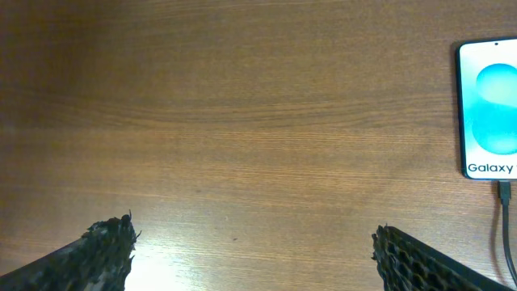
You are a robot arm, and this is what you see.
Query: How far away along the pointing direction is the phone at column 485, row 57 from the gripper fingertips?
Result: 24.3cm
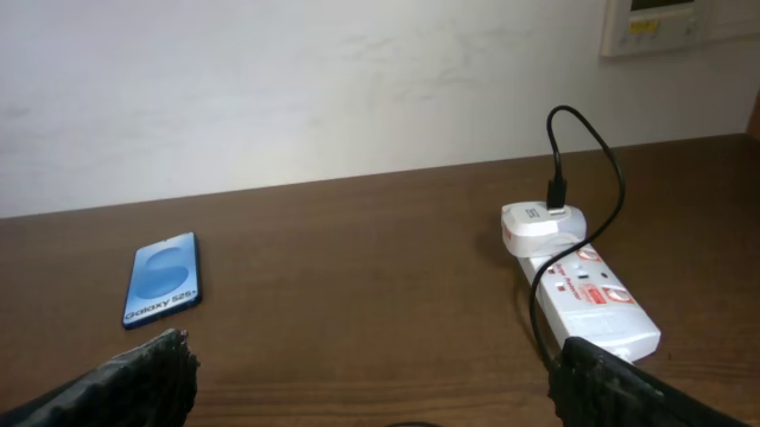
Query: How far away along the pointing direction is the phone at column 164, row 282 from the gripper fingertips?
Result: 27.6cm
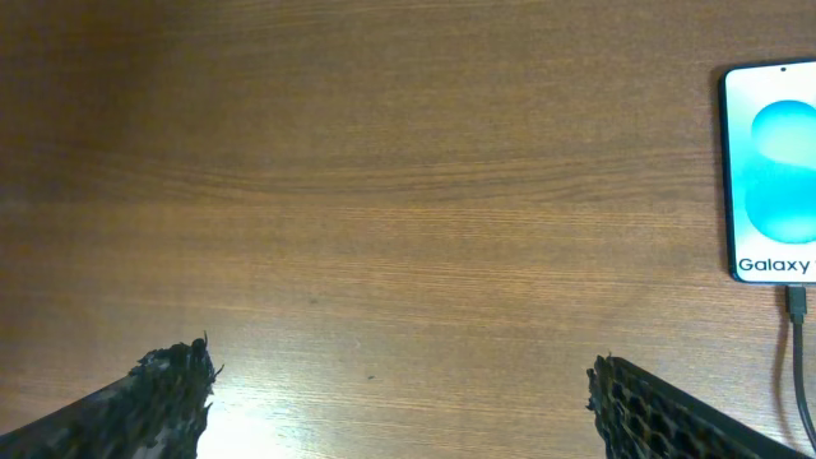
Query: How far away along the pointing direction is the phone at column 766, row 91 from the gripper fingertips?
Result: 24.3cm
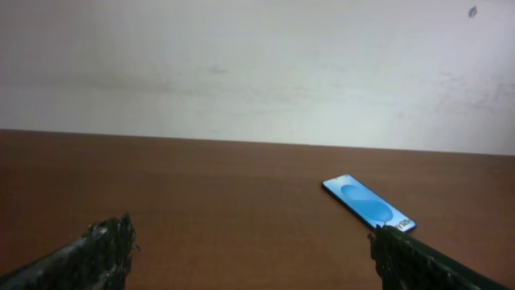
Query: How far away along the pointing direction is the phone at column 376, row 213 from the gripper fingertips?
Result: 27.8cm
